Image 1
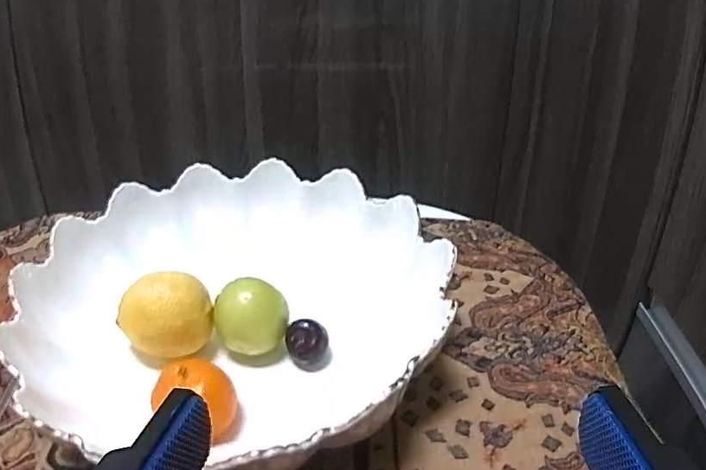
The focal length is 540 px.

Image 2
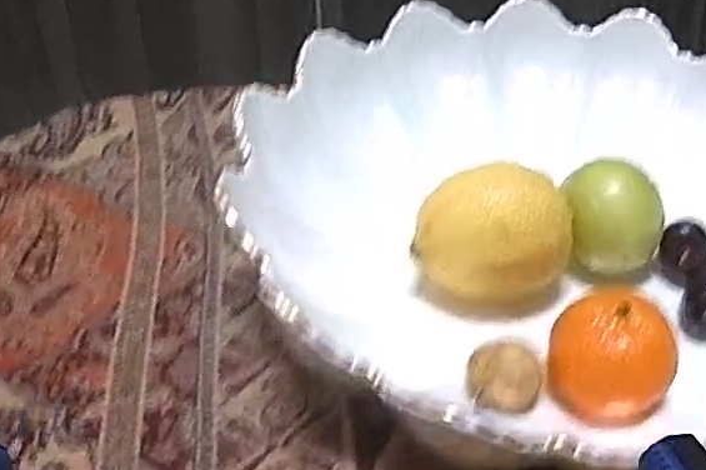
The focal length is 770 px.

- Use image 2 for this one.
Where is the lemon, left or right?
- Right.
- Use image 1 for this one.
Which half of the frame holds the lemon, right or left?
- Left.
